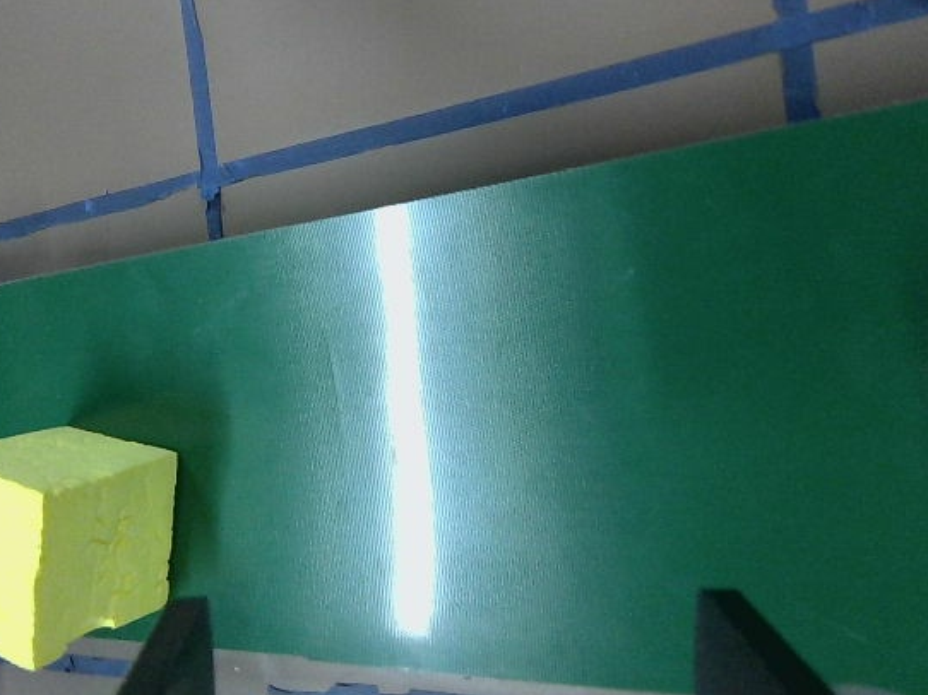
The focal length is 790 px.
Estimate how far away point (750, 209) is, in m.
0.20
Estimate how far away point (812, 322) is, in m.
0.20
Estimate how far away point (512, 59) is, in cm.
30.4
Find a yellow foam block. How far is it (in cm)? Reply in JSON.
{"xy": [48, 522], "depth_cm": 24.9}
